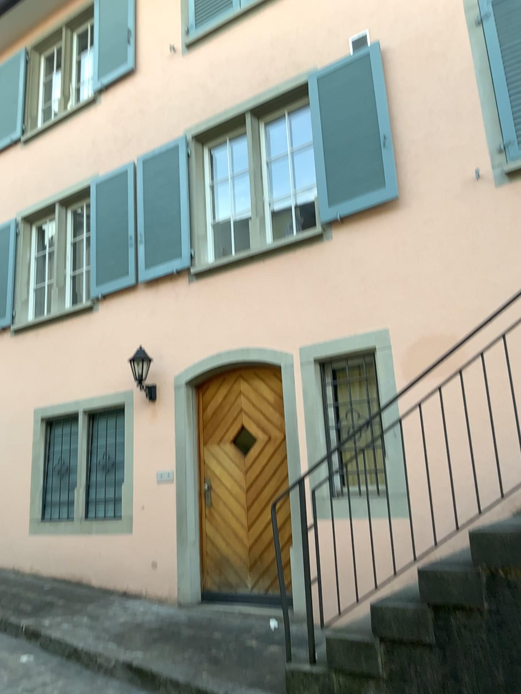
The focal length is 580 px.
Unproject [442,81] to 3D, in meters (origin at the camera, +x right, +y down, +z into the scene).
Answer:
(1.42, -2.07, 4.55)

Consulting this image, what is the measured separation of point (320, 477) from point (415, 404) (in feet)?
3.15

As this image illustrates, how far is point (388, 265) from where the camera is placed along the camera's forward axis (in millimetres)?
4613

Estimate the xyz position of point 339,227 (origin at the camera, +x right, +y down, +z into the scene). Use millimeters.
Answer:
(653, -988, 4895)

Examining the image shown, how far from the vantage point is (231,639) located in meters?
4.10

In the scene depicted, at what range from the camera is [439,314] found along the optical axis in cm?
432

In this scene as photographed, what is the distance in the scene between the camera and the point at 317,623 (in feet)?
10.8

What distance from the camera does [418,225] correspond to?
4.52 metres

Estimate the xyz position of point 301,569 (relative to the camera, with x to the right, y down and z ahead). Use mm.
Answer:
(231, 1310, 3393)

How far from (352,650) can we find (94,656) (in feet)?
6.26

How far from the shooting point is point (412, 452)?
4.25 m

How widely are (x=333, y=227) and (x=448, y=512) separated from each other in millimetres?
2423

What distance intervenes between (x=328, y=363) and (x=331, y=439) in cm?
63

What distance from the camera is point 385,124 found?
15.6 feet

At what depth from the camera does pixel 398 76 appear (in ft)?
15.5

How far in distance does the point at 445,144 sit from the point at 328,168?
949 mm

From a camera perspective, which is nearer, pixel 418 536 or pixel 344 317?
pixel 418 536

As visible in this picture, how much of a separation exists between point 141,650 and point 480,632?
233 centimetres

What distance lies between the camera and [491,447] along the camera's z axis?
3.93 metres
